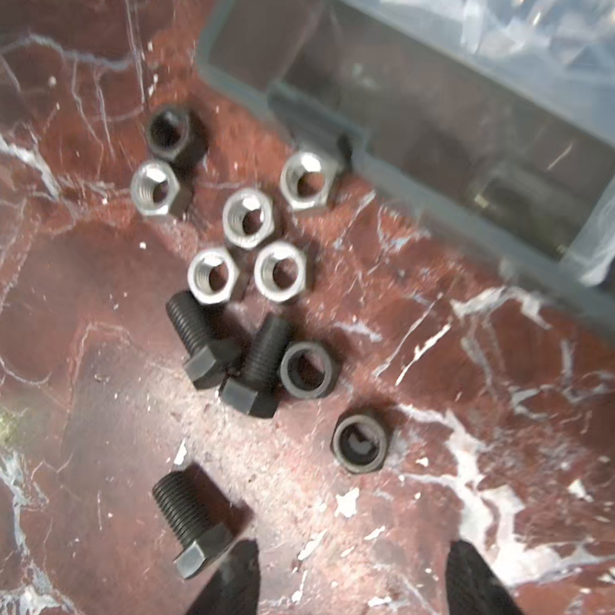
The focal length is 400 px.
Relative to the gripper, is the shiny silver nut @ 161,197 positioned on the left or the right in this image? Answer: Left
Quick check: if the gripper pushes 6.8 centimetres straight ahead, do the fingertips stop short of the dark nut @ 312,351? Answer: Yes
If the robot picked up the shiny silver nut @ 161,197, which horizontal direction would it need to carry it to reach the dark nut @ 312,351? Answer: Right
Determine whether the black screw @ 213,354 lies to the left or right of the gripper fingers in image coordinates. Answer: Left
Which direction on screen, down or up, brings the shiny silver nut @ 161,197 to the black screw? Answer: Down
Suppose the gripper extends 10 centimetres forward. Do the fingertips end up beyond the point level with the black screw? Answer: Yes
